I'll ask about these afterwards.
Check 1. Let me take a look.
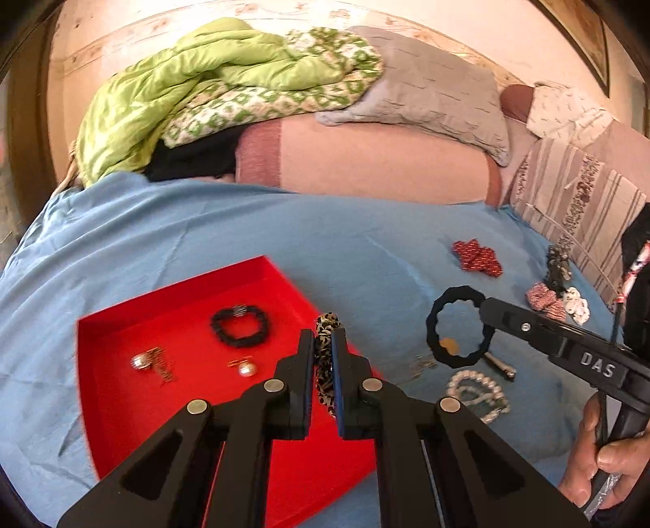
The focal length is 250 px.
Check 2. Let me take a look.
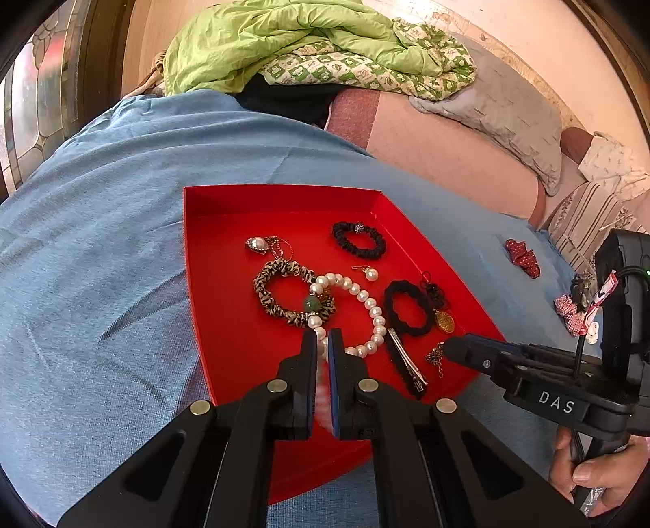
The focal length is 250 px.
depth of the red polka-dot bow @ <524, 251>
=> 38.7 cm.
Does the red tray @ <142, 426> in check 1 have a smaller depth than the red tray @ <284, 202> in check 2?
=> Yes.
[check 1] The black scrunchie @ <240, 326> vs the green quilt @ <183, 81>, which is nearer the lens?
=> The black scrunchie.
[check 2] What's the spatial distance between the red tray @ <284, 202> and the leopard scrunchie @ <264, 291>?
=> 11.7 cm.
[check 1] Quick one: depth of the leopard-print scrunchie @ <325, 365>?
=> 11.2 cm.
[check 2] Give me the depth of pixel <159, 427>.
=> 9.6 cm.
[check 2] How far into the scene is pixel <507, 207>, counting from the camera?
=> 61.9 cm.
